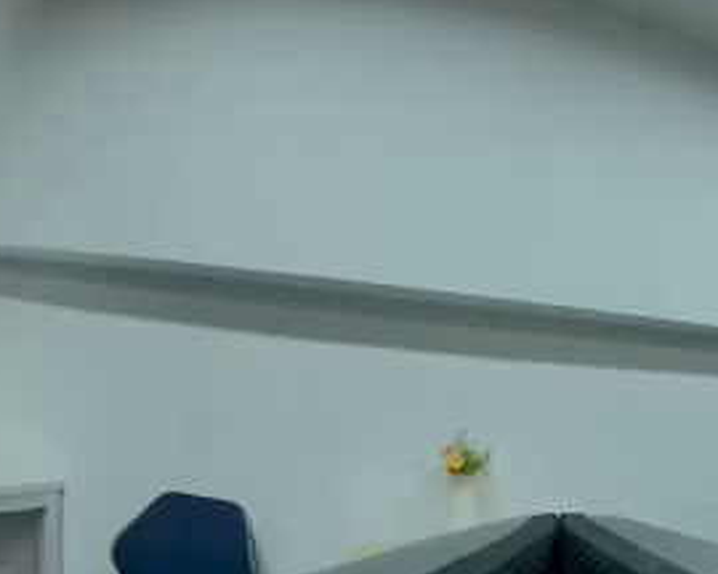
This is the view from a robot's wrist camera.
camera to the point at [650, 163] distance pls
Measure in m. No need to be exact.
1.3 meters
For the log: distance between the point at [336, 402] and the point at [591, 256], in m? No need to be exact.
1.0 meters
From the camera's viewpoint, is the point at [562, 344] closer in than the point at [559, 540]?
no
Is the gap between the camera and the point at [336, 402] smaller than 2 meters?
yes
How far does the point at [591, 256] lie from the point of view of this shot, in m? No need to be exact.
1.2 meters
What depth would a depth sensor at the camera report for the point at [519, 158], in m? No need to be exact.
1.3 meters
